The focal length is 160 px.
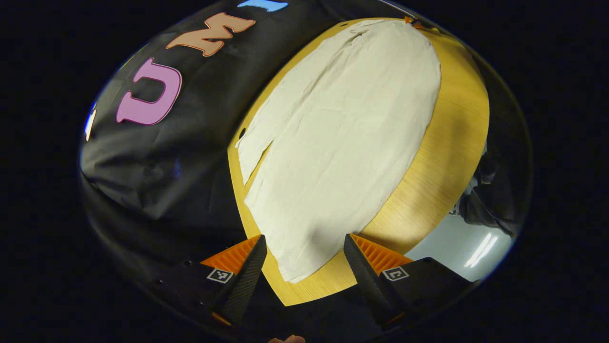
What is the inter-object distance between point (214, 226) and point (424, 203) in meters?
0.85

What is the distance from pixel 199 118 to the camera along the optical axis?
472mm

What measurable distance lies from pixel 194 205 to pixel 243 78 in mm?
681

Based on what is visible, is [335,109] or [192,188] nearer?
[335,109]

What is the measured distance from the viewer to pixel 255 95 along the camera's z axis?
0.57 m

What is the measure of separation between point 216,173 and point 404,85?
0.75 m

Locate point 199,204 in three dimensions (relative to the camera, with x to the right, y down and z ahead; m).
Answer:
(-0.500, 0.164, 0.588)

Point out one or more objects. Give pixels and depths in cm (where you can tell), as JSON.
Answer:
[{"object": "dark booth wall", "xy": [166, 161]}, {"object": "wooden table", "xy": [457, 142]}, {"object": "cream trousers", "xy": [343, 137], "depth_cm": 18.2}]

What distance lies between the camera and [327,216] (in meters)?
0.17

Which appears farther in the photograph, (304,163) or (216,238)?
(216,238)

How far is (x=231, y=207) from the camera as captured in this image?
0.72 m

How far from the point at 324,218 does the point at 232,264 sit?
121mm

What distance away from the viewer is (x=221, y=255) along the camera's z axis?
0.09m

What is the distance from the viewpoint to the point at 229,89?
48.1 centimetres

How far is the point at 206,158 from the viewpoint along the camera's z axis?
585mm

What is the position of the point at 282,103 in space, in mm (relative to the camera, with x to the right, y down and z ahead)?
(-52, -192, 328)

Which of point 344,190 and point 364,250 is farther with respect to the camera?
point 344,190

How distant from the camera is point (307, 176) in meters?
0.21
